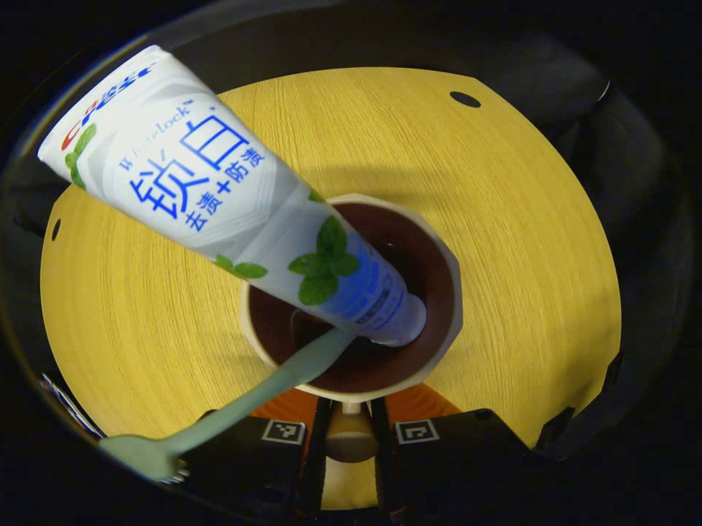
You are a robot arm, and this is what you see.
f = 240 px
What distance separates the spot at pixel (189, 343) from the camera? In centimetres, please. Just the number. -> 20.2
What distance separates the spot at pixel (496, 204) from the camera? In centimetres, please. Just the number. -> 27.2
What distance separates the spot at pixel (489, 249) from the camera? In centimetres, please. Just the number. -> 25.6
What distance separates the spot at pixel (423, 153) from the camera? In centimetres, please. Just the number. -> 28.0
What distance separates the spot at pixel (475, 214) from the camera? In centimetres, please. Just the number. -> 26.5
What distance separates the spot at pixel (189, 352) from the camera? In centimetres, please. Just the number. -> 20.0
